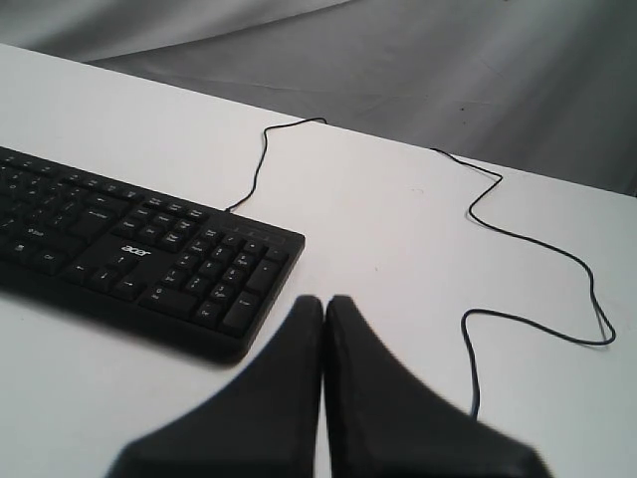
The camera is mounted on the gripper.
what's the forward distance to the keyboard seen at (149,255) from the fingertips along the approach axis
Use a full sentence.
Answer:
Depth-wise, along the approach, the keyboard seen at (149,255) lies in front of the fingers by 0.241 m.
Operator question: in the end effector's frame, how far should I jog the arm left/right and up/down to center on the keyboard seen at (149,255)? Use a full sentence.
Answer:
To line the gripper up with the keyboard seen at (149,255) in its own frame, it should move 0.126 m left and 0.083 m down.
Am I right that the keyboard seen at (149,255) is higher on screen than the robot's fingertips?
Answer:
Yes.
